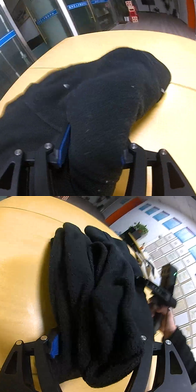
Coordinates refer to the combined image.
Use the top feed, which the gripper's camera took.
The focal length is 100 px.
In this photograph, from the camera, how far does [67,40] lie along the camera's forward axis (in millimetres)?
651

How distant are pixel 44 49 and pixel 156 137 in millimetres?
2850

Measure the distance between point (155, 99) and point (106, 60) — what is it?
104 mm

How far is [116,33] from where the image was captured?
18.62 inches

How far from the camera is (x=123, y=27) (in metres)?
2.983

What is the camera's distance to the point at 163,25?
2506 millimetres

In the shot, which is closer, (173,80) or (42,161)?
(42,161)

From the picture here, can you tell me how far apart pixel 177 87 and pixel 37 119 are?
0.279 m

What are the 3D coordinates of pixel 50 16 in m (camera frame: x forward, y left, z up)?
(1.494, 0.929, 1.682)

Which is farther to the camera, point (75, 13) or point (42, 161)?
point (75, 13)

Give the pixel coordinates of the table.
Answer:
(187, 119)

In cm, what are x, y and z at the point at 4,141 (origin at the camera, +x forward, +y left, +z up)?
(10.7, 14.9, -7.0)

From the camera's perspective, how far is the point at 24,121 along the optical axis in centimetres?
12.9

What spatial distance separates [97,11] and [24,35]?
2.155 metres

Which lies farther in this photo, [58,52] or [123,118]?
[58,52]

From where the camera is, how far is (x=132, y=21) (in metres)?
3.299

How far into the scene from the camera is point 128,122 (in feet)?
0.329

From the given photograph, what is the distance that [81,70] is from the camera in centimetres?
18.0
